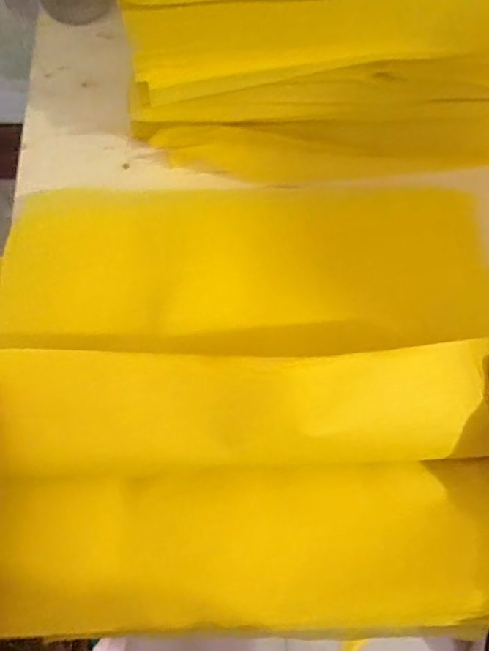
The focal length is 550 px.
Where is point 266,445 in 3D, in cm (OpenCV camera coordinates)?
(1.2, 7.0, 31.3)

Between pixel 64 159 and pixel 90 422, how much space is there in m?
0.26

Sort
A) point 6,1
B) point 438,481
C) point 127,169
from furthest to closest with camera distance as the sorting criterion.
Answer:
point 6,1 → point 127,169 → point 438,481

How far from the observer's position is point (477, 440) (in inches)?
13.62

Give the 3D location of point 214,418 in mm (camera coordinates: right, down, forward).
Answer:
(-18, 54, 311)

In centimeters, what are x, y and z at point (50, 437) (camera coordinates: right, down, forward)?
(-12.3, 7.1, 33.4)

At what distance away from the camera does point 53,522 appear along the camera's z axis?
327mm

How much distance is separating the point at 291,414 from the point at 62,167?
1.021 ft

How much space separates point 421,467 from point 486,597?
8.4cm

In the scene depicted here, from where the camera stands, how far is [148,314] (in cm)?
39.4

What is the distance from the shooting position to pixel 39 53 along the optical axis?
53.9cm

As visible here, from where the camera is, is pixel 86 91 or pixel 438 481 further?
pixel 86 91

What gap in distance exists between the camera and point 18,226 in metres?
0.43

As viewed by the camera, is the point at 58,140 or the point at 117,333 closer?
the point at 117,333

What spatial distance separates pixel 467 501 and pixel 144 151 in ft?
1.24

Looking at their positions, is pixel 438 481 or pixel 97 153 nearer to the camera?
pixel 438 481

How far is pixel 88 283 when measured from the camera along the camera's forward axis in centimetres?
40.7

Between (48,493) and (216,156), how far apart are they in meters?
0.30

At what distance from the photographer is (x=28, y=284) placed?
0.40m

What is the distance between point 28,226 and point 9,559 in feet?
0.82

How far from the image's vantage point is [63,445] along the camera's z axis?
13.17 inches

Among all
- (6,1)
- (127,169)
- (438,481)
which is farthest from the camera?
(6,1)

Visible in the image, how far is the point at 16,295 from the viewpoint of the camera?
1.308ft
